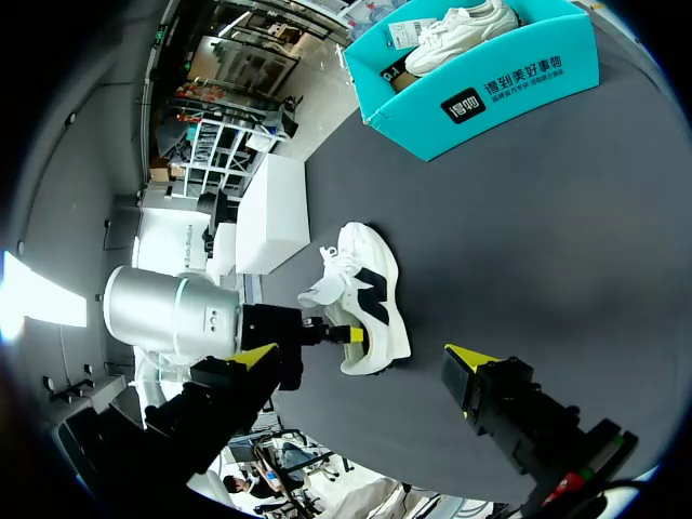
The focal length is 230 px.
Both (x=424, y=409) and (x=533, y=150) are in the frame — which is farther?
(x=424, y=409)

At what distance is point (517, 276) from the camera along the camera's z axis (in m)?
0.261

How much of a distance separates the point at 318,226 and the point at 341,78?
2.594 metres

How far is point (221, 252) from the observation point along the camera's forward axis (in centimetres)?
139.4

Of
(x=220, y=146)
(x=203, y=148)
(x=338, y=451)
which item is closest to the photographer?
(x=338, y=451)

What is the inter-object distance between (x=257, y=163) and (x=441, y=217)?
13.447ft

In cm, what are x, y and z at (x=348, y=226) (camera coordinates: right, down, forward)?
(-2.7, -7.9, 44.9)

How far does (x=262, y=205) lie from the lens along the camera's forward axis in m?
0.599

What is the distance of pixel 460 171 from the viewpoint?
0.327m

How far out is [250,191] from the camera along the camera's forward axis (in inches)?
28.88

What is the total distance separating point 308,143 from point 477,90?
8.784 feet

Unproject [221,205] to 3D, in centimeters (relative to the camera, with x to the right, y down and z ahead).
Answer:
(-226.7, -96.6, 305.0)

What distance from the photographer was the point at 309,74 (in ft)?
9.048

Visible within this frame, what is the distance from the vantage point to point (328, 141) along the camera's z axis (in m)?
0.618

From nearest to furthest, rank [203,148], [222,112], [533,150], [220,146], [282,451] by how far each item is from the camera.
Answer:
[533,150]
[282,451]
[222,112]
[203,148]
[220,146]

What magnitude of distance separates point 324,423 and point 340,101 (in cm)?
271.4

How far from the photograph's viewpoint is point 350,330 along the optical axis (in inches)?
13.16

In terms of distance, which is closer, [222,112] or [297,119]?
[222,112]

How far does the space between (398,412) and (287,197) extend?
24.87 inches

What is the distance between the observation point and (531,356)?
0.763ft

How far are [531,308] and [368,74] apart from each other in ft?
1.721

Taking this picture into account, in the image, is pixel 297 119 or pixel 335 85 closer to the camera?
pixel 335 85

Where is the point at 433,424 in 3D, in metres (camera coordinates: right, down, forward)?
(0.131, 0.293, 0.332)
